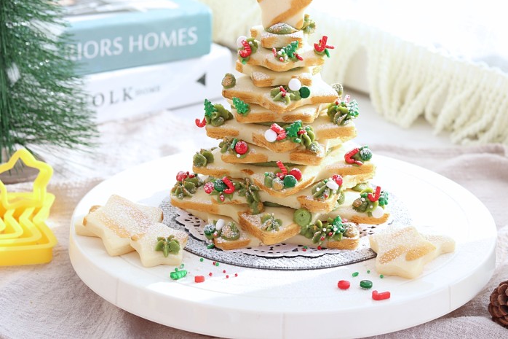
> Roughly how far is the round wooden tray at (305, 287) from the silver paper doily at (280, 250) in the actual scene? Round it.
5 cm
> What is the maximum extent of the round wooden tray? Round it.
28 cm
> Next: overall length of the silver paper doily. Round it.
17 cm
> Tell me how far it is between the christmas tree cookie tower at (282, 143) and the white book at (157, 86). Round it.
49 cm
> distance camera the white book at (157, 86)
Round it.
133 cm
